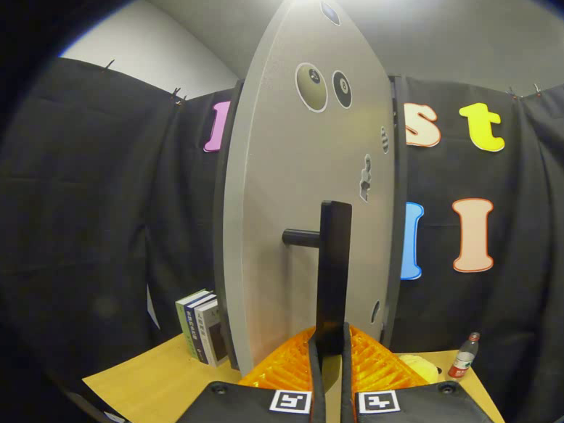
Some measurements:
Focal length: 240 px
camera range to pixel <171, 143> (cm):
79.0
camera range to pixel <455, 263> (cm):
44.6
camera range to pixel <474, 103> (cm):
43.5
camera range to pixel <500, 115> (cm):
40.3
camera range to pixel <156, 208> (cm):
78.7
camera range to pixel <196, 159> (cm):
73.3
